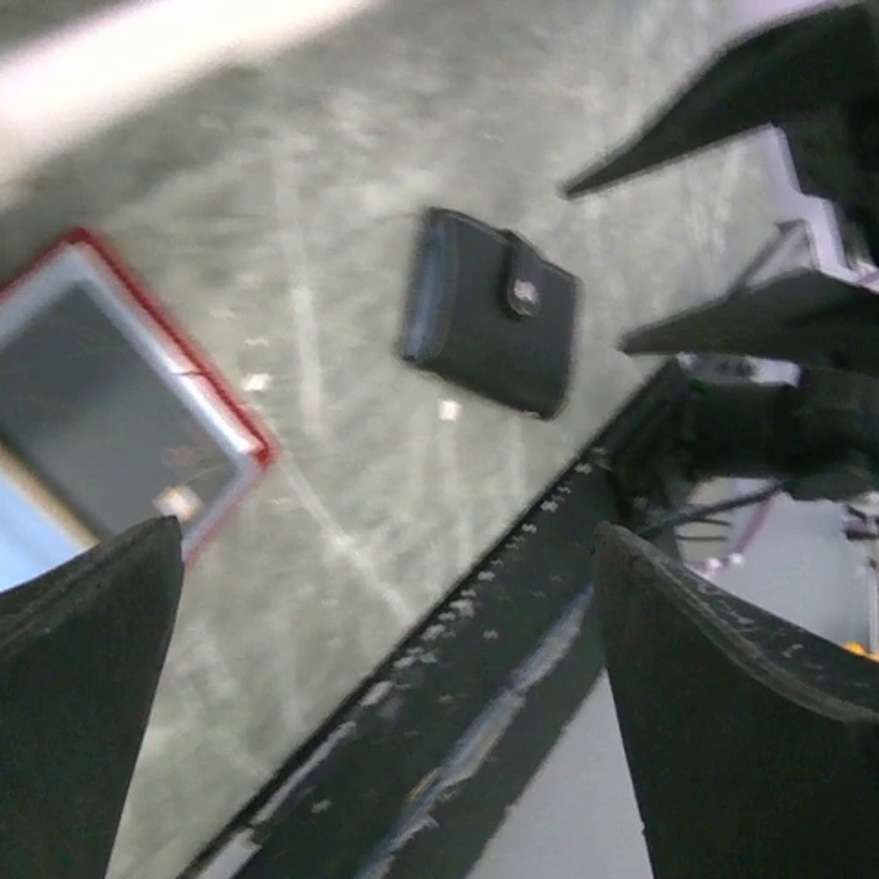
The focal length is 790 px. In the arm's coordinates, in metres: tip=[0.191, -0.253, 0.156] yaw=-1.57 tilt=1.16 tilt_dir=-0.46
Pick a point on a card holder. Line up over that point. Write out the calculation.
Card holder: at (486, 337)
Where the gripper would land: (71, 519)
Error right in the picture: about 0.172 m
Error up in the picture: about 0.082 m
Picture right, in the arm's axes = (cos(yaw), sin(yaw)) = (cos(-1.57), sin(-1.57)) = (0.001, -1.000)
Picture up, in the arm's axes = (-sin(yaw), cos(yaw)) = (1.000, 0.001)
Move = error right * picture right + error up * picture up = 0.172 * (0.001, -1.000) + 0.082 * (1.000, 0.001) = (0.082, -0.172) m
New position = tip + move = (0.191, -0.253) + (0.082, -0.172) = (0.273, -0.425) m
Distance to move = sqrt(0.082^2 + (-0.172)^2) = 0.191 m
Lined up already (within 0.02 m)? 0.191 >= 0.02, so no
